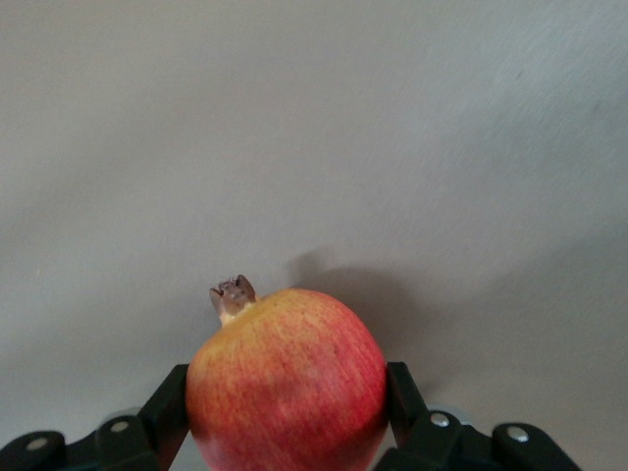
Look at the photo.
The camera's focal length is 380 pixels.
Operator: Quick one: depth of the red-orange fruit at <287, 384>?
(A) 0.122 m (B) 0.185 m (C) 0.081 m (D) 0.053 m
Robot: A
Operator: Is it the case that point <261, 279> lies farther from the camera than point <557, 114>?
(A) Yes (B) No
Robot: A
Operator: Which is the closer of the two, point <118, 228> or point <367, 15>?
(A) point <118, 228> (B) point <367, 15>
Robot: B
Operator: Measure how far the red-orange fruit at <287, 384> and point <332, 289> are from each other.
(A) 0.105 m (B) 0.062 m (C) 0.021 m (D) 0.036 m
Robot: B
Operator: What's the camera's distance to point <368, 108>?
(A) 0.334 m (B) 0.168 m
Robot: B
